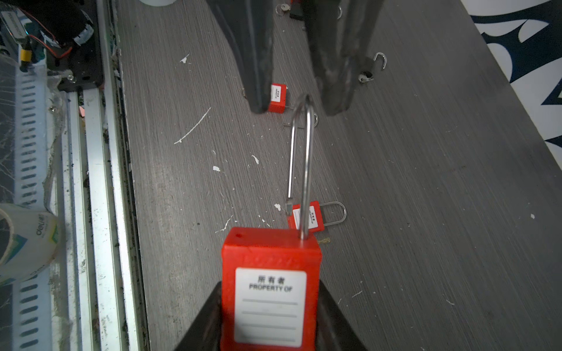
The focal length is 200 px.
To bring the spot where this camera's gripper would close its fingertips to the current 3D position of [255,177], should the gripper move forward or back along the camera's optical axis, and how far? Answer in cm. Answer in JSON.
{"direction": "forward", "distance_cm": 20.2}

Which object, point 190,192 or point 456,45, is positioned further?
point 456,45

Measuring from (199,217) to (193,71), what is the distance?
23.0 centimetres

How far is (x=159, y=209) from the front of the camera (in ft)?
0.897

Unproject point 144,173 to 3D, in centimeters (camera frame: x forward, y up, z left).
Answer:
(28.4, 0.5, 17.8)

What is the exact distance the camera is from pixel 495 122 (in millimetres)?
365

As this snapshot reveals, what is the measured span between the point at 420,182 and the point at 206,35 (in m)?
0.437

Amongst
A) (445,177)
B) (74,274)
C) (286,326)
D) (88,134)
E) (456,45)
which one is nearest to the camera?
(286,326)

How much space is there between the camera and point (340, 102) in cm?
8.4

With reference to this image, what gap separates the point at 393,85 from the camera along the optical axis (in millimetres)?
364

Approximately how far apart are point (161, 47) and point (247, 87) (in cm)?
36.0

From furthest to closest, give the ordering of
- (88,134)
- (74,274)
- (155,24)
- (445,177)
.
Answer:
(155,24)
(445,177)
(88,134)
(74,274)

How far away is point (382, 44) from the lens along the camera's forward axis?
1.267ft

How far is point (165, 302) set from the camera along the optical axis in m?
0.247

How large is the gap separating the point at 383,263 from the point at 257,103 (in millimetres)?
303

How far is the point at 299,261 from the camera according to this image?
7.5cm

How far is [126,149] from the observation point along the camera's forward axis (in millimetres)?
291

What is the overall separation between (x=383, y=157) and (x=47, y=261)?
1.583 feet

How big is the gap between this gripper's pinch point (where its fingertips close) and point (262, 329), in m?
0.017

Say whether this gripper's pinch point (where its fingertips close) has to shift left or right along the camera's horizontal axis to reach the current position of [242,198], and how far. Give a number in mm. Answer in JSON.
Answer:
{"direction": "left", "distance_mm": 37}

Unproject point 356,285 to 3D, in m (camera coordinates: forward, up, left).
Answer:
(0.272, -0.140, -0.121)

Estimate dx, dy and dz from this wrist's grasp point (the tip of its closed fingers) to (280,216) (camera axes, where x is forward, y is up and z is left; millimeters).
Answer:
(191, -4, -18)

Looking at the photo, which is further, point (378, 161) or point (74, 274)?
point (378, 161)

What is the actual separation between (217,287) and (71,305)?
277mm

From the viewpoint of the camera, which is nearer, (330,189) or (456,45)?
(330,189)

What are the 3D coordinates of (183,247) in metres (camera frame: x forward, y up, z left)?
(0.264, -0.089, 0.114)

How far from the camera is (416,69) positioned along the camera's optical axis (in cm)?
37.9
